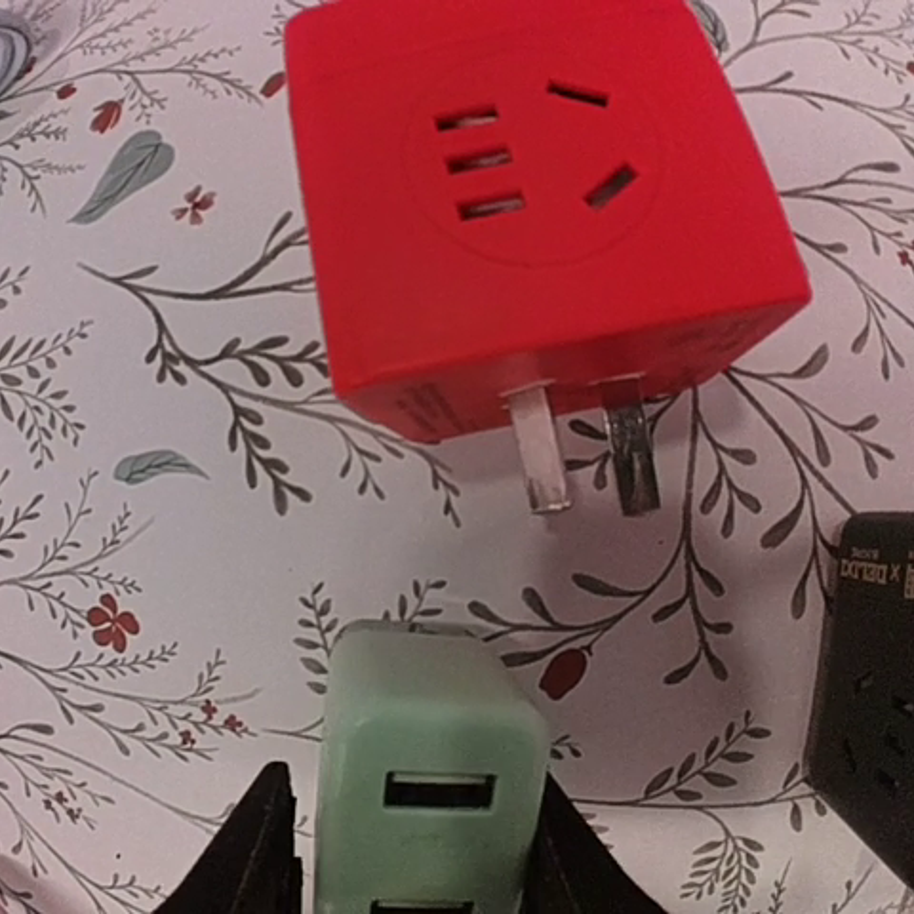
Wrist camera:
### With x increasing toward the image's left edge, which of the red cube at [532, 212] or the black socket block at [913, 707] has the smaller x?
the black socket block

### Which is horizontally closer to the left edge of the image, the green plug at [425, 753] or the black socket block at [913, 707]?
the green plug

